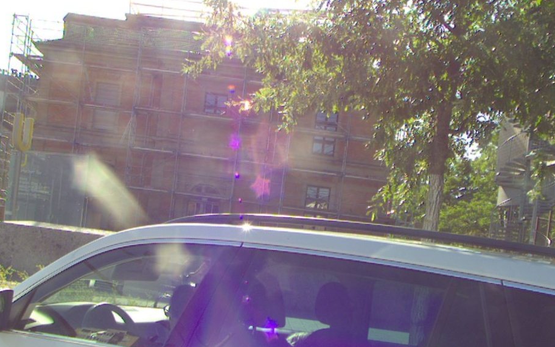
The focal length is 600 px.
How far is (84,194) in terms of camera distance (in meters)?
24.0

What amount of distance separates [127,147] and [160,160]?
216 cm

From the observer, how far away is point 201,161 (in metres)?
32.5

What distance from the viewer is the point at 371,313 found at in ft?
6.34

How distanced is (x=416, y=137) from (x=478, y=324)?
12.2 ft

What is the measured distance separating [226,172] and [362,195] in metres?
7.60

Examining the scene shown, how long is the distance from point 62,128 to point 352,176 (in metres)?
16.2

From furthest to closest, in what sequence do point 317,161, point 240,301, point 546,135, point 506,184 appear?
point 317,161 > point 506,184 > point 546,135 > point 240,301

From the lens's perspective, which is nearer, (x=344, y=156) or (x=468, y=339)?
(x=468, y=339)

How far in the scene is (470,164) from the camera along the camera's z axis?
18.2 ft

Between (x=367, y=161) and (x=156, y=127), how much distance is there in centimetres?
1176

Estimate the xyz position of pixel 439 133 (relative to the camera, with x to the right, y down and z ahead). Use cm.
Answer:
(128, -29, 495)

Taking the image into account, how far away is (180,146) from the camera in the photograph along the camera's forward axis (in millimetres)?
32730

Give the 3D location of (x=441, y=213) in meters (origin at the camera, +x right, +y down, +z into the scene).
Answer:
(1.29, 0.31, 4.84)

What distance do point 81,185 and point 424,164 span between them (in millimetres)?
21011

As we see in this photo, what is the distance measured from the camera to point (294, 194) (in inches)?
1320

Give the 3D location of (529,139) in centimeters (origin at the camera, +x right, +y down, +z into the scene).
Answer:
(204, -25, 513)

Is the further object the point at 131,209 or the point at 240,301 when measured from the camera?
the point at 131,209

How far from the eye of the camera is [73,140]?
32384 mm

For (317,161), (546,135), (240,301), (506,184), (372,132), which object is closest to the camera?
(240,301)

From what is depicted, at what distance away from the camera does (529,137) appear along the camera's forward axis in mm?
5111

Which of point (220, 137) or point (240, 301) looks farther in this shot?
point (220, 137)

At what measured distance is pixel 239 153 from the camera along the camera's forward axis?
31692 mm
